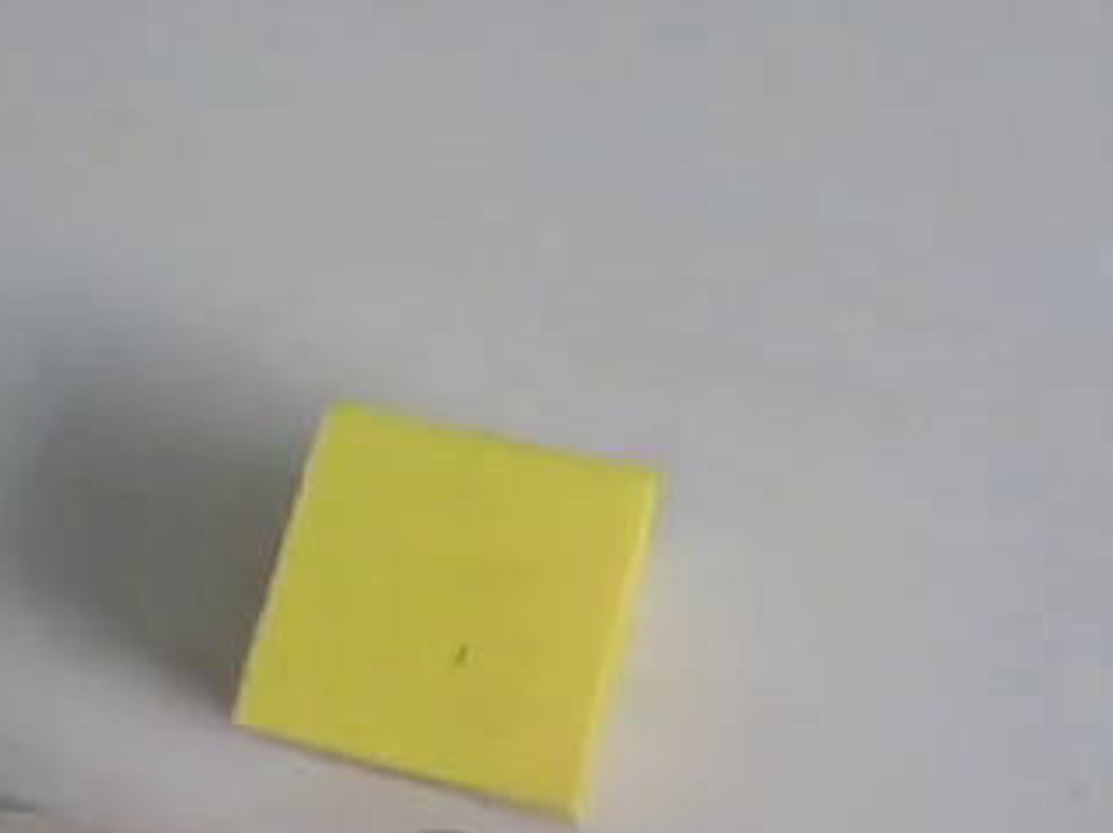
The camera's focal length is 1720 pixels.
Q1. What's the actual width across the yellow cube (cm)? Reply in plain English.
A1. Looks like 6.0 cm.

